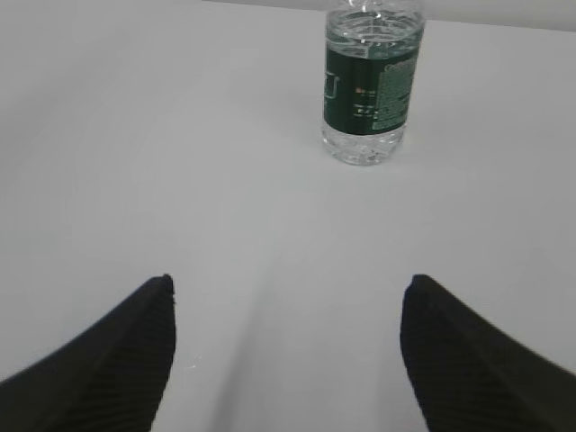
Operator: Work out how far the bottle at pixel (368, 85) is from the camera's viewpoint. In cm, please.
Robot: Roughly 27.0 centimetres.
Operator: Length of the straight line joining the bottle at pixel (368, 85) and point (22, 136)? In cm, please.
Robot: Straight line: 26.8 centimetres.
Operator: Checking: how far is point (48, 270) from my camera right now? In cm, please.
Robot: Around 24.8 centimetres.
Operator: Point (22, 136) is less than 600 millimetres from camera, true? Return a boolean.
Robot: true
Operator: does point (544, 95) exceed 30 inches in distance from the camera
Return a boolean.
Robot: false
